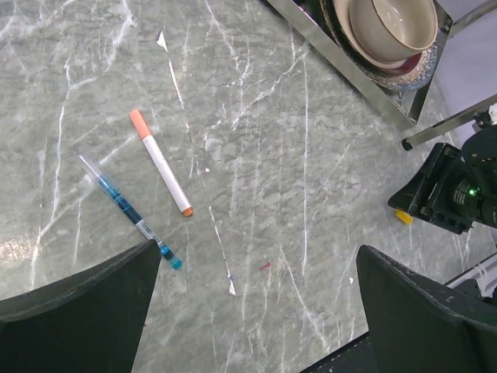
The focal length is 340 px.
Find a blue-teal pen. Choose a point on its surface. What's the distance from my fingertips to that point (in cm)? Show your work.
Where the fingertips would meet: pixel (258, 251), depth ≈ 14.9 cm
Blue-teal pen: pixel (129, 213), depth ≈ 33.0 cm
Forward = object depth - fingertip depth = 33.0 - 14.9 = 18.1 cm
Right of the fingertips ≈ -13.2 cm
Down from the fingertips ≈ -1.5 cm
Total distance = √(forward² + right² + down²) = √(18.1² + (-13.2)² + (-1.5)²) = 22.5 cm
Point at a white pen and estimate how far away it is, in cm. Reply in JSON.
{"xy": [161, 163], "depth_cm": 35.6}
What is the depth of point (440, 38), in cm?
64.4
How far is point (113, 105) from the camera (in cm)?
35.1
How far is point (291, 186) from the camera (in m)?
0.451
